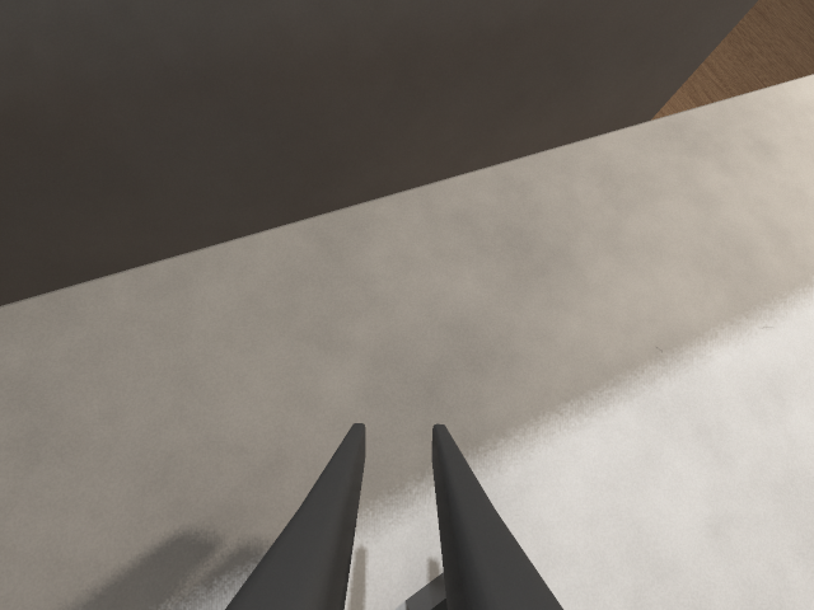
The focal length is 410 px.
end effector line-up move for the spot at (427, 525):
9 mm to the right, 37 mm down
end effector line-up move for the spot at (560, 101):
124 mm to the right, 154 mm up
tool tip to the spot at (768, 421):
159 mm
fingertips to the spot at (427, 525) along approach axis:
11 mm
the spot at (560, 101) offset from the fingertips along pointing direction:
235 mm
